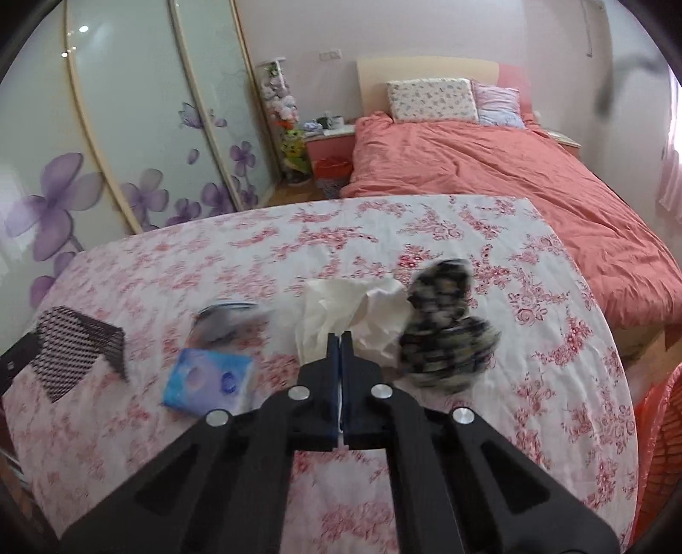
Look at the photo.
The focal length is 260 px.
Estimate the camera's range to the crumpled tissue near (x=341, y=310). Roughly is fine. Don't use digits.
seventeen centimetres
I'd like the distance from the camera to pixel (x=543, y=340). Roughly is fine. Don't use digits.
sixteen centimetres
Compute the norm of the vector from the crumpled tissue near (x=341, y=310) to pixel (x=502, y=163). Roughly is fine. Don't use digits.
one hundred thirty-one centimetres
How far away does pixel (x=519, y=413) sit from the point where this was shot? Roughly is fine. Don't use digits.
thirteen centimetres
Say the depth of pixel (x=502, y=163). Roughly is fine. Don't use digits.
one hundred two centimetres
